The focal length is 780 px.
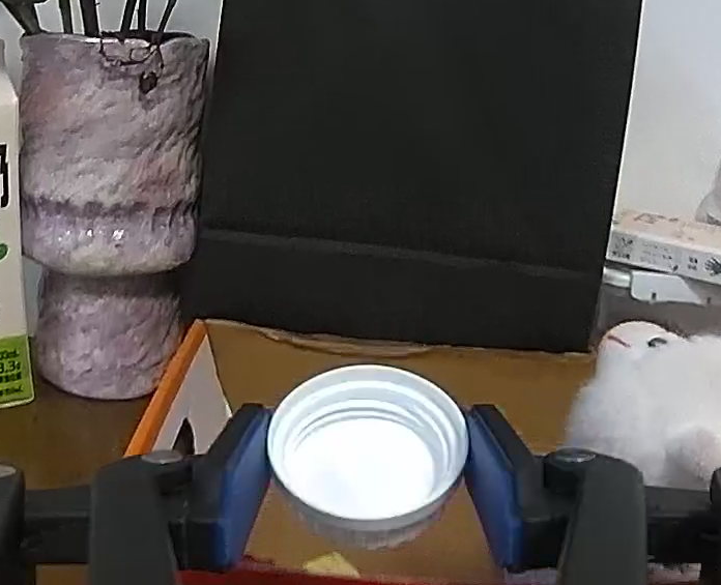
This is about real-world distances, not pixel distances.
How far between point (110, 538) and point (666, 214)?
570 millimetres

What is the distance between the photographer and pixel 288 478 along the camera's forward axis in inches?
5.10

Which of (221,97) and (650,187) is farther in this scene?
(650,187)

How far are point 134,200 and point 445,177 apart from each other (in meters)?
0.186

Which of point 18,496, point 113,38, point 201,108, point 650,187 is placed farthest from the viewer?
point 650,187

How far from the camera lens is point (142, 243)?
1.495 feet

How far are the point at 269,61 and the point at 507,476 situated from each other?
0.364 meters

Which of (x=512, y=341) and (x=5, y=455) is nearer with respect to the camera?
(x=5, y=455)

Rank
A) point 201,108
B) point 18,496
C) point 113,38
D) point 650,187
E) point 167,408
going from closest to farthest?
point 18,496 → point 167,408 → point 113,38 → point 201,108 → point 650,187

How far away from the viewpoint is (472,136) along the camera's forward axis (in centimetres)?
44.5

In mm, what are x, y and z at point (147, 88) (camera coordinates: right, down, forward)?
(-122, -115, 421)

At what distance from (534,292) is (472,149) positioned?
96 millimetres

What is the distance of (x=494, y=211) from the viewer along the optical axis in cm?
45.7

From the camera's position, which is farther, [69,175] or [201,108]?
[201,108]

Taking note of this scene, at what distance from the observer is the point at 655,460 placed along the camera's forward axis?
0.537ft

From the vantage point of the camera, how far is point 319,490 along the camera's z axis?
0.130m

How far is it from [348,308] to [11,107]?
23.7 centimetres

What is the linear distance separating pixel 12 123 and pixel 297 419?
0.361 meters

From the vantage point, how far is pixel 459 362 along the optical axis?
0.474 meters

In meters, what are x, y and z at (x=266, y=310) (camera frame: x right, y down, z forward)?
(-0.058, 0.011, 0.475)

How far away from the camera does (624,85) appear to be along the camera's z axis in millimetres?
424

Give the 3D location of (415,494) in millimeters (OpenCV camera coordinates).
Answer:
(9, 34, 129)

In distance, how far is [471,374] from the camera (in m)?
0.476
